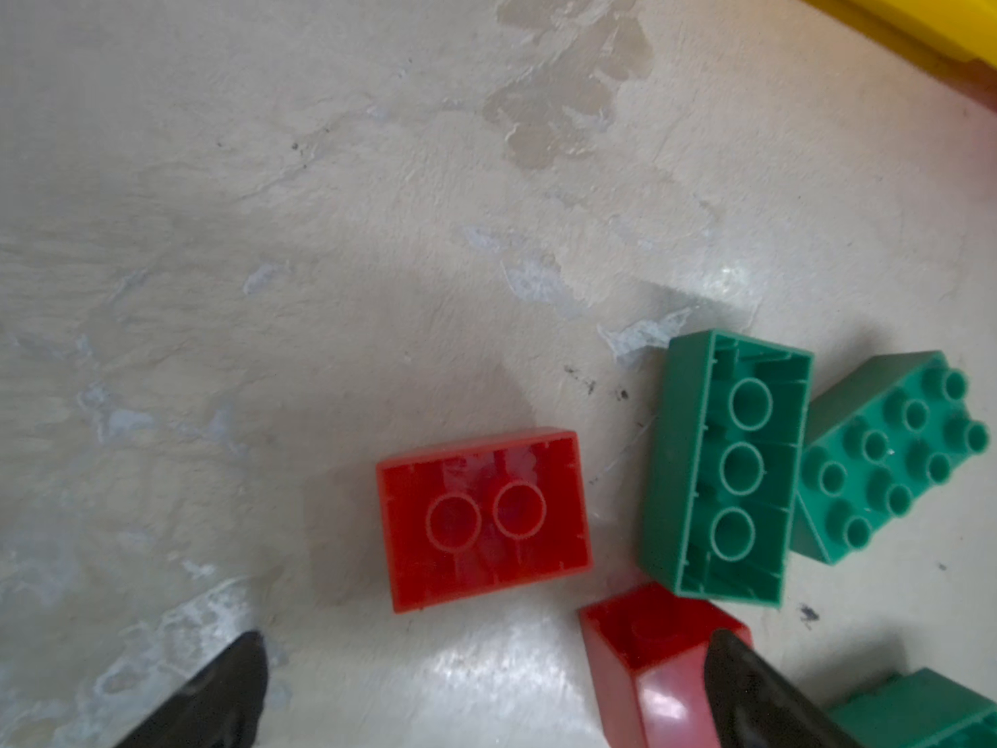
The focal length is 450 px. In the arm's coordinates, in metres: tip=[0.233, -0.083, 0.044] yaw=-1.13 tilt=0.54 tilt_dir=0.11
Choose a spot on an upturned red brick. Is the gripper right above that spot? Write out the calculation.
Upturned red brick: pixel (483, 518)
Going straight down, the gripper lands at: (457, 590)
Error right in the image: about 0.004 m
Error up in the image: about 0.022 m
Image right, in the arm's axes = (cos(yaw), sin(yaw)) = (cos(-1.13), sin(-1.13)) = (0.427, -0.904)
Image up, in the arm's axes = (-sin(yaw), cos(yaw)) = (0.904, 0.427)
Move = error right * image right + error up * image up = 0.004 * (0.427, -0.904) + 0.022 * (0.904, 0.427) = (0.022, 0.006) m
Goal = tip + move = (0.233, -0.083) + (0.022, 0.006) = (0.255, -0.077) m
Length of the move = sqrt(0.022^2 + 0.006^2) = 0.023 m
Lined up (within 0.02 m)? 0.023 >= 0.02, so no
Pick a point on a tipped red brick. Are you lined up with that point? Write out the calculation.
Tipped red brick: pixel (646, 673)
Going straight down, the gripper lands at: (457, 590)
Error right in the image: about 0.040 m
Error up in the image: about -0.010 m
Image right, in the arm's axes = (cos(yaw), sin(yaw)) = (cos(-1.13), sin(-1.13)) = (0.427, -0.904)
Image up, in the arm's axes = (-sin(yaw), cos(yaw)) = (0.904, 0.427)
Move = error right * image right + error up * image up = 0.040 * (0.427, -0.904) + (-0.010) * (0.904, 0.427) = (0.008, -0.040) m
Goal = tip + move = (0.233, -0.083) + (0.008, -0.040) = (0.241, -0.123) m
Length of the move = sqrt(0.008^2 + (-0.040)^2) = 0.041 m
Lined up (within 0.02 m)? 0.041 >= 0.02, so no
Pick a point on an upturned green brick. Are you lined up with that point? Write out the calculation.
Upturned green brick: pixel (727, 466)
Going straight down, the gripper lands at: (457, 590)
Error right in the image: about 0.073 m
Error up in the image: about 0.032 m
Image right, in the arm's axes = (cos(yaw), sin(yaw)) = (cos(-1.13), sin(-1.13)) = (0.427, -0.904)
Image up, in the arm's axes = (-sin(yaw), cos(yaw)) = (0.904, 0.427)
Move = error right * image right + error up * image up = 0.073 * (0.427, -0.904) + 0.032 * (0.904, 0.427) = (0.060, -0.052) m
Goal = tip + move = (0.233, -0.083) + (0.060, -0.052) = (0.293, -0.135) m
Length of the move = sqrt(0.060^2 + (-0.052)^2) = 0.079 m
Lined up (within 0.02 m)? 0.079 >= 0.02, so no
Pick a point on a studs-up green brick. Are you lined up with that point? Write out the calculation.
Studs-up green brick: pixel (884, 456)
Going straight down, the gripper lands at: (457, 590)
Error right in the image: about 0.116 m
Error up in the image: about 0.035 m
Image right, in the arm's axes = (cos(yaw), sin(yaw)) = (cos(-1.13), sin(-1.13)) = (0.427, -0.904)
Image up, in the arm's axes = (-sin(yaw), cos(yaw)) = (0.904, 0.427)
Move = error right * image right + error up * image up = 0.116 * (0.427, -0.904) + 0.035 * (0.904, 0.427) = (0.081, -0.090) m
Goal = tip + move = (0.233, -0.083) + (0.081, -0.090) = (0.314, -0.173) m
Length of the move = sqrt(0.081^2 + (-0.090)^2) = 0.121 m
Lined up (within 0.02 m)? 0.121 >= 0.02, so no
